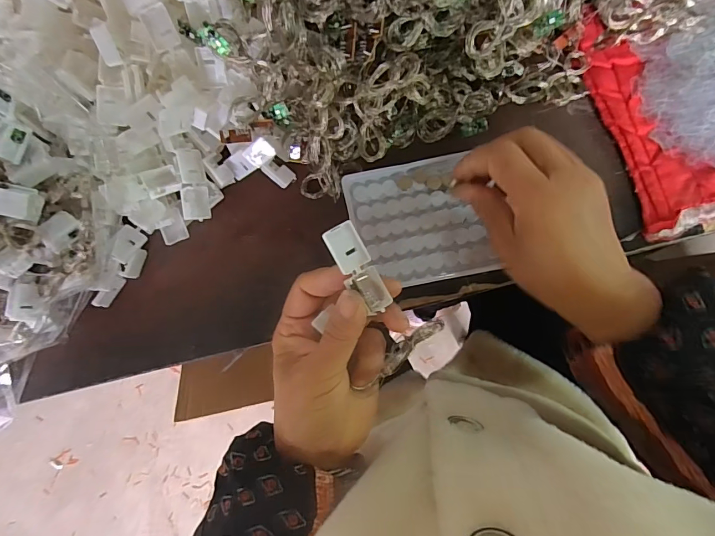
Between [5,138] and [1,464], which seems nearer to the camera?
[5,138]

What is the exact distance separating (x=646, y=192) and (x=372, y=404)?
27.1 cm

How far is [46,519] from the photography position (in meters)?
1.051

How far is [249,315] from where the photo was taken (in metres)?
0.346

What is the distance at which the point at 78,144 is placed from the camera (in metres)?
0.296

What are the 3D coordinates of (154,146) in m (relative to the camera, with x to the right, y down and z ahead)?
(-0.157, -0.094, 0.317)

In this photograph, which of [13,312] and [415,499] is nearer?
[415,499]

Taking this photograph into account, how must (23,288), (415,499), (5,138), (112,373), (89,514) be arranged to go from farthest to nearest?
(89,514) > (112,373) > (23,288) > (5,138) > (415,499)

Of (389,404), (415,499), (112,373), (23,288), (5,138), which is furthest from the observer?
(389,404)

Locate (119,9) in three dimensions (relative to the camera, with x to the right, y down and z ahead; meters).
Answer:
(-0.166, -0.181, 0.286)

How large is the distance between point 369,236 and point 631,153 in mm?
220

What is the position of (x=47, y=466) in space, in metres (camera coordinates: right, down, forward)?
(-0.798, 0.512, 1.057)

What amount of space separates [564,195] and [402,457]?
0.180 metres

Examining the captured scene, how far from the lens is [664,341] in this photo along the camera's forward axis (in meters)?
0.226

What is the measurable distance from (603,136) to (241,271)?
31.8cm

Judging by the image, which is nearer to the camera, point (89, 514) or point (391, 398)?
point (391, 398)

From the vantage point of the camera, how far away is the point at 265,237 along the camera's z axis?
34.4 centimetres

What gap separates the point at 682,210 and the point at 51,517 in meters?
1.441

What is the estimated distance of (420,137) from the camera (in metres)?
0.315

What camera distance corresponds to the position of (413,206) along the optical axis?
0.319 metres

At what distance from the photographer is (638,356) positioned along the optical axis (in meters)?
0.235

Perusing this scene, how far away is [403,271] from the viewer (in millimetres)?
315

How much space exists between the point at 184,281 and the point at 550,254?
0.913ft
